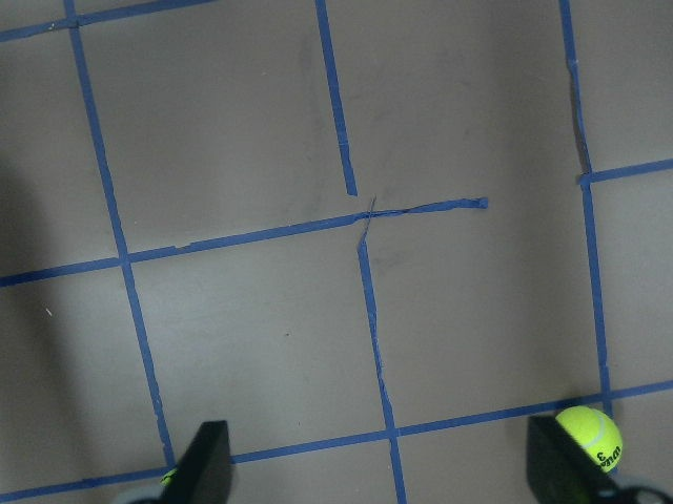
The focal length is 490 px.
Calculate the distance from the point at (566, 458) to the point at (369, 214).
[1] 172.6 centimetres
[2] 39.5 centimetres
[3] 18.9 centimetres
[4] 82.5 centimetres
[2]
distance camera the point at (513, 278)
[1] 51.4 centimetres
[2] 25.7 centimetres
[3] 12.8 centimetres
[1]
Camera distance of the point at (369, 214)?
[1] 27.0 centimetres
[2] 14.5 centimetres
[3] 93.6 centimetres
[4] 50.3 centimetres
[4]
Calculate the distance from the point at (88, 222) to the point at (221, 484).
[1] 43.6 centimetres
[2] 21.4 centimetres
[1]
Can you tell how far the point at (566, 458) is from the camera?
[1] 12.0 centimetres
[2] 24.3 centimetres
[1]
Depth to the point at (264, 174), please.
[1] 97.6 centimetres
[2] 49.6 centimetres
[2]
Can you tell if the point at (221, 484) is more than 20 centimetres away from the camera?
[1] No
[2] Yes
[1]
